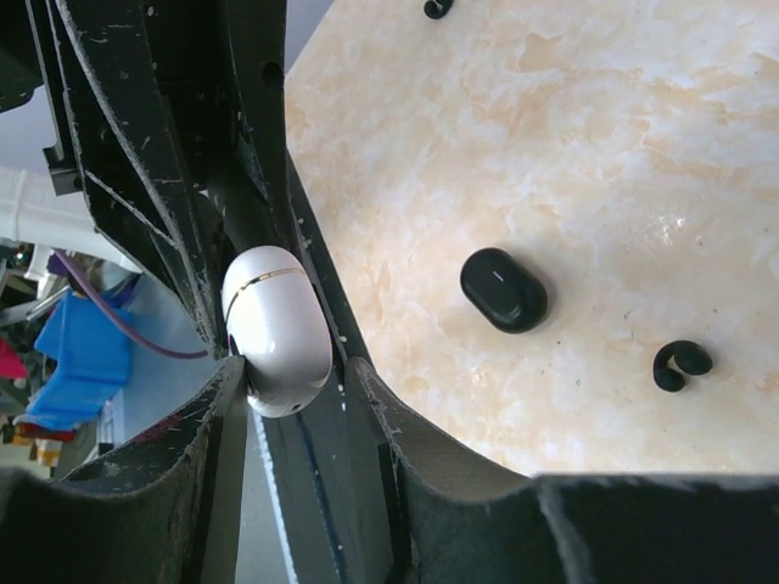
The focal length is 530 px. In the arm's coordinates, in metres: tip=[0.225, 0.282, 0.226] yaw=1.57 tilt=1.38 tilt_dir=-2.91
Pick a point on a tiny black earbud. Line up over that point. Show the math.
Tiny black earbud: at (691, 358)
Spot straight below the gripper: (615, 438)
Gap right in the image ≈ 0.047 m
Gap up in the image ≈ 0.032 m
Image right, in the arm's axes = (cos(yaw), sin(yaw)) = (cos(1.57), sin(1.57)) = (0.001, 1.000)
Image up, in the arm's axes = (-sin(yaw), cos(yaw)) = (-1.000, 0.001)
Move = gap right * image right + gap up * image up = 0.047 * (0.001, 1.000) + 0.032 * (-1.000, 0.001) = (-0.032, 0.047) m
Target = tip + move = (0.225, 0.282) + (-0.032, 0.047) = (0.193, 0.329) m
Length of the move = sqrt((-0.032)^2 + 0.047^2) = 0.057 m
Lined up before the move (within 0.02 m)? 0.057 >= 0.02, so no
